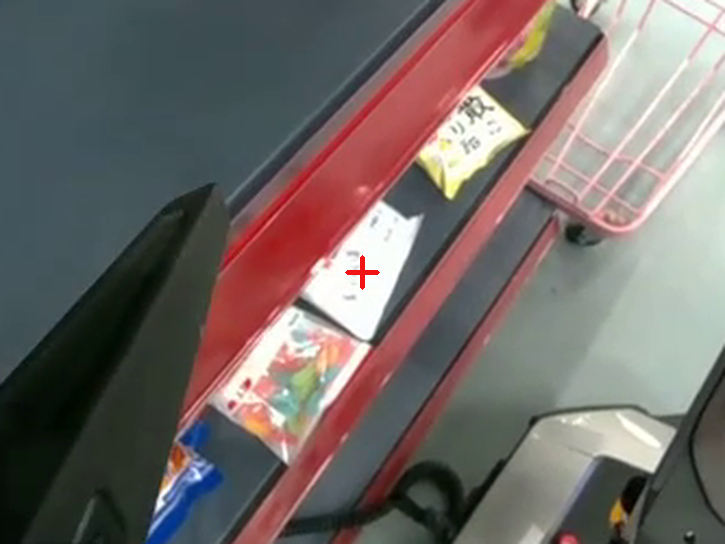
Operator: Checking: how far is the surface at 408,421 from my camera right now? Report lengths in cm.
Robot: The surface at 408,421 appears at a camera distance of 103.9 centimeters.
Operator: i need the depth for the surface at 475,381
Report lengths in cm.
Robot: From the lens, the surface at 475,381 is about 116.9 centimeters away.
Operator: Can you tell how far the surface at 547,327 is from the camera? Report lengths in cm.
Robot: The surface at 547,327 sits 122.5 centimeters from the camera.
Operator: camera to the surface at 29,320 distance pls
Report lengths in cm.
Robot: Seen from the camera, the surface at 29,320 lies at a depth of 23.8 centimeters.
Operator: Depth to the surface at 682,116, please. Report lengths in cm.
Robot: The estimated depth of the surface at 682,116 from the camera is 142.5 centimeters.
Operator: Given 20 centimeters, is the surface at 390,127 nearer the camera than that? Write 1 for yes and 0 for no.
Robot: 0
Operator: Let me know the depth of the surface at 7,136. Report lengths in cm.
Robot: The estimated depth of the surface at 7,136 from the camera is 27.0 centimeters.
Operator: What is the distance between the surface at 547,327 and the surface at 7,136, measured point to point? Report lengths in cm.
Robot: The distance from the surface at 547,327 to the surface at 7,136 is 106.5 centimeters.
